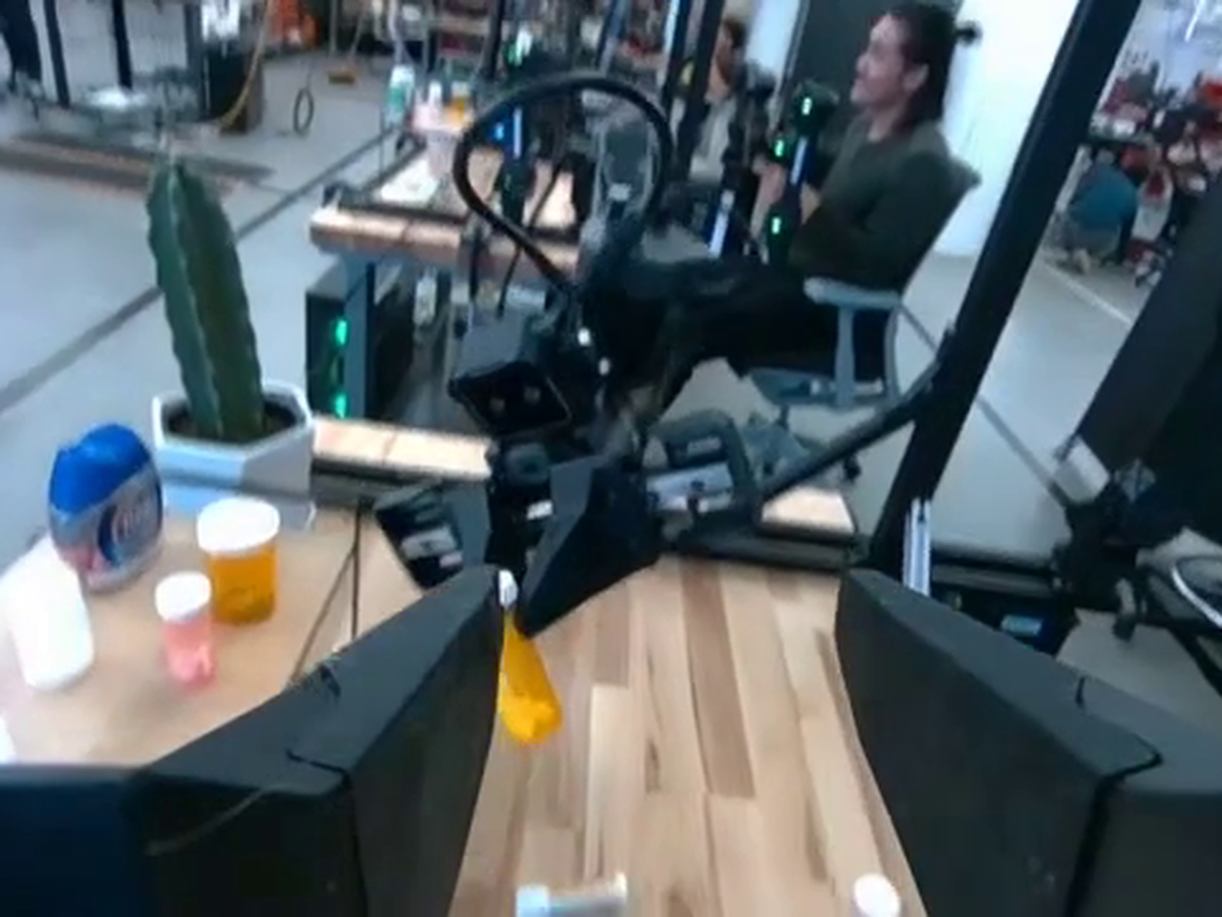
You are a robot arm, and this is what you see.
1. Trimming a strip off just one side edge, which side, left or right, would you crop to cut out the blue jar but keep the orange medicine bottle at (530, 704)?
left
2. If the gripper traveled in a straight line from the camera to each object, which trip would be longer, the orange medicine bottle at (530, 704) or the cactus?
the cactus
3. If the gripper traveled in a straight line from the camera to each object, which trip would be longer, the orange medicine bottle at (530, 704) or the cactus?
the cactus
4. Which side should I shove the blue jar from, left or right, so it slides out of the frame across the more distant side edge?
left
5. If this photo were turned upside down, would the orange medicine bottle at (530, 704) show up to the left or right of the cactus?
left
